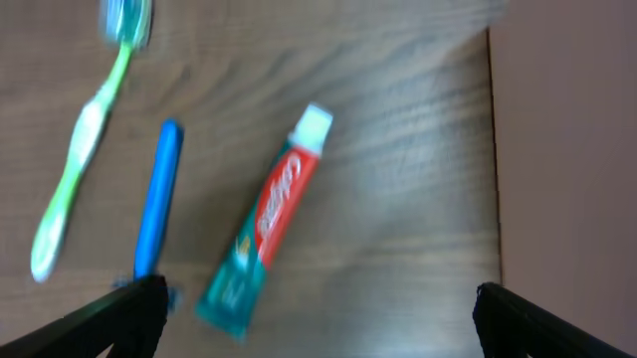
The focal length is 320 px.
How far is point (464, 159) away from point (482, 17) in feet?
0.271

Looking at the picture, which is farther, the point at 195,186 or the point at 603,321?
the point at 195,186

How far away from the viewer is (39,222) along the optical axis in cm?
20.9

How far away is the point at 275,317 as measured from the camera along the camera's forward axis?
204mm

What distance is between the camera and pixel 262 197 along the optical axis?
0.183 metres

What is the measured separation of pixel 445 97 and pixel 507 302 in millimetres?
139

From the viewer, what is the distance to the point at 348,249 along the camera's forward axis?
19.9 cm

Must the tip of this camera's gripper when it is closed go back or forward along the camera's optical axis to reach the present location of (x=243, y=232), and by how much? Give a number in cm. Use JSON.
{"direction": "forward", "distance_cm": 9.2}

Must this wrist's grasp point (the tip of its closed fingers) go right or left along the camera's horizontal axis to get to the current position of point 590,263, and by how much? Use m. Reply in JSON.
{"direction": "right", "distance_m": 0.102}

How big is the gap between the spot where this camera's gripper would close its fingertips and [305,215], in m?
0.105

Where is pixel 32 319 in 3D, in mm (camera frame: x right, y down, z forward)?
(-191, 93, 214)

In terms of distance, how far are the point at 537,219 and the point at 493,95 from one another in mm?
75

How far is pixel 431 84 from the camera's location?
19.0cm

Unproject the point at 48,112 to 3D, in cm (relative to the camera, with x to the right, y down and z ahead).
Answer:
(-17.3, -4.3, 20.4)

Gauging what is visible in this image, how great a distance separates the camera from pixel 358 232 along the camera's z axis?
7.79 inches

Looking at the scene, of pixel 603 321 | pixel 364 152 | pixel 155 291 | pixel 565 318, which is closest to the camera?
pixel 155 291

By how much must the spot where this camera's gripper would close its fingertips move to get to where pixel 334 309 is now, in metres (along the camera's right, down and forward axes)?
(0.011, 0.047, 0.107)

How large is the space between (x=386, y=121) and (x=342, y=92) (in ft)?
0.102

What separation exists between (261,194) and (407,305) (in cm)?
11.3

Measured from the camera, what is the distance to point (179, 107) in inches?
7.83

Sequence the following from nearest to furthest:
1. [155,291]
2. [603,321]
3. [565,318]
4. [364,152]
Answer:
[155,291], [603,321], [565,318], [364,152]

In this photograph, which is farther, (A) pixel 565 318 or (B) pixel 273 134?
(B) pixel 273 134

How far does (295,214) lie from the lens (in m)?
0.199

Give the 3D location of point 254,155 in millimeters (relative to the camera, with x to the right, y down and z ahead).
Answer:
(-40, -15, 198)

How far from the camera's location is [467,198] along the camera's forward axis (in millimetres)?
193

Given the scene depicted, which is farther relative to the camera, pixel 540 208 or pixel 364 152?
pixel 364 152

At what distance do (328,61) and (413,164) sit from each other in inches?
3.13
